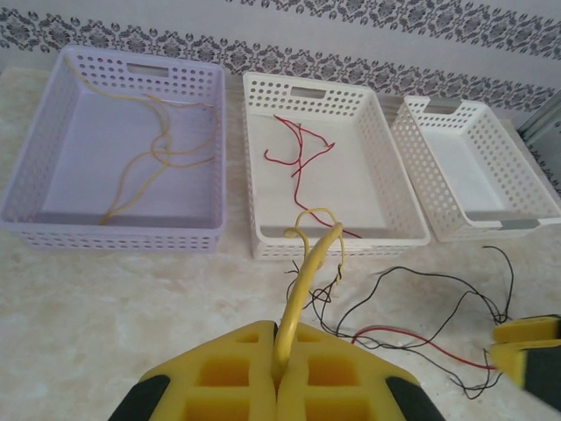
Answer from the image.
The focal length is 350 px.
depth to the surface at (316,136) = 66.7 cm
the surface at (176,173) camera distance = 55.0 cm
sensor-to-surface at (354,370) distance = 6.8 cm
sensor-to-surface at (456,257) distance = 58.7 cm
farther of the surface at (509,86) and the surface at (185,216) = The surface at (509,86)
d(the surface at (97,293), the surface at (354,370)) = 44.0 cm
